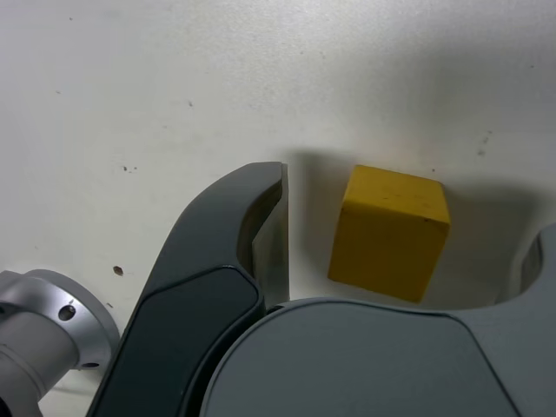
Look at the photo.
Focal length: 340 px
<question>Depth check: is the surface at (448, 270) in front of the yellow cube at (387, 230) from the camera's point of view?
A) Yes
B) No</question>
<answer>B</answer>
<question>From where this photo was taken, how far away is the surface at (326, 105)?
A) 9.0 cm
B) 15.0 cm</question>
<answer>B</answer>
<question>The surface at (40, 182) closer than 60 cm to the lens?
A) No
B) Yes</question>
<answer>B</answer>
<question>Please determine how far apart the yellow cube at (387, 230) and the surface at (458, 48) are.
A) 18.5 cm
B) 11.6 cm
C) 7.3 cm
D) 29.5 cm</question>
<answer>C</answer>
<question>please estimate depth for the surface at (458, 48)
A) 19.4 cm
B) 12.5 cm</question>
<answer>B</answer>
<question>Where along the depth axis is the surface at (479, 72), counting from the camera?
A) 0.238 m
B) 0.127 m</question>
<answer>B</answer>
